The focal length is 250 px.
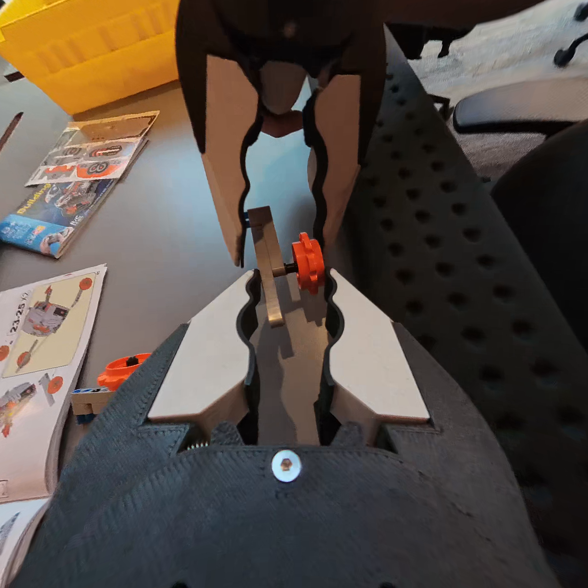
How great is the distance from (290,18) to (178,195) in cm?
19.9

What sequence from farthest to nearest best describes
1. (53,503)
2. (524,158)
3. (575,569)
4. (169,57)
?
(169,57)
(524,158)
(575,569)
(53,503)

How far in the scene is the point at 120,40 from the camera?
0.321 meters

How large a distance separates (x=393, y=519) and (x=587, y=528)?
0.407ft

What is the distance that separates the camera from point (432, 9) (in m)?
0.200

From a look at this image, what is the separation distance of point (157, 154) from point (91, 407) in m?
0.284

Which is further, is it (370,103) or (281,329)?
(281,329)

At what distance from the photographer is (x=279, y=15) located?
108 millimetres

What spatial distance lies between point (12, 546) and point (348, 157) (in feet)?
0.957

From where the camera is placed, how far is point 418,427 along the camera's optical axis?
0.061 m

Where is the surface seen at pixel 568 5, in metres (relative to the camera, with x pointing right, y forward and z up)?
(1.492, 1.339, 1.568)

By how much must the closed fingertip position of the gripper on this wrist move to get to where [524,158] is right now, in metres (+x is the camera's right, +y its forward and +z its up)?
(0.201, 0.062, 0.103)

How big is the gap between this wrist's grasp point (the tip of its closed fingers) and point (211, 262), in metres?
0.099

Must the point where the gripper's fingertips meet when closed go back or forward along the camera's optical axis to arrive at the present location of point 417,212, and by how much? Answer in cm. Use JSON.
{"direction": "forward", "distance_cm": 2.0}

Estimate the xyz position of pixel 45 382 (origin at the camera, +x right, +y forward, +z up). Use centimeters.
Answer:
(-19.6, 19.5, -7.0)

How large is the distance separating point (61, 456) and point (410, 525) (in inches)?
9.44

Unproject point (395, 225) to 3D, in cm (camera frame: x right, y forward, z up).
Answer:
(7.1, 17.2, 4.8)

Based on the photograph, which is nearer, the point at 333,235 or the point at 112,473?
the point at 112,473

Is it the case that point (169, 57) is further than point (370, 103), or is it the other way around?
point (169, 57)

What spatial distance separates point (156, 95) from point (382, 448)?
1.662 feet

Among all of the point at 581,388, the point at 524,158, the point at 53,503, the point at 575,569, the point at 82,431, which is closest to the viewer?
the point at 53,503

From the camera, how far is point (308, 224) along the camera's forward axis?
0.214m

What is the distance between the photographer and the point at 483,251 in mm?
151

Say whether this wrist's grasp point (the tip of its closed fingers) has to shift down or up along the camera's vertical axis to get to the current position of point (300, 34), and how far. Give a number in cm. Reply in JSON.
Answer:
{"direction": "up", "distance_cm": 10.4}

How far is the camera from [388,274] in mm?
159

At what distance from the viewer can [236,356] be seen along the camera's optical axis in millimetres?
80

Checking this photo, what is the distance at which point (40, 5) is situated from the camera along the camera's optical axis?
0.385 meters
